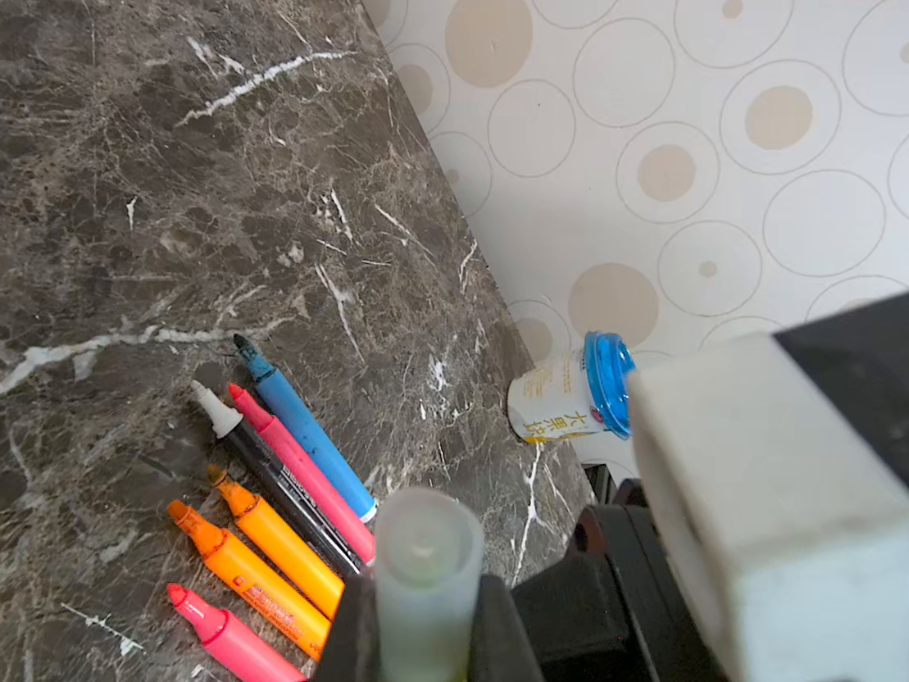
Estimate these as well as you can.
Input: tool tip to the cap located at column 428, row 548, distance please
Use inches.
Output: Approximately 1.1 in.
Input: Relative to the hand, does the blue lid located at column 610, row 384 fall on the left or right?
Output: Right.
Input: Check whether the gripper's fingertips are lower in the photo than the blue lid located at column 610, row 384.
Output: Yes.
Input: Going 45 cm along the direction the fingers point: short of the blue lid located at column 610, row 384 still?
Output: No.
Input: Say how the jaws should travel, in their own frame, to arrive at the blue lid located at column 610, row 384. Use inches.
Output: 6.5 in to the right, then 7.7 in down, then 13.1 in forward.
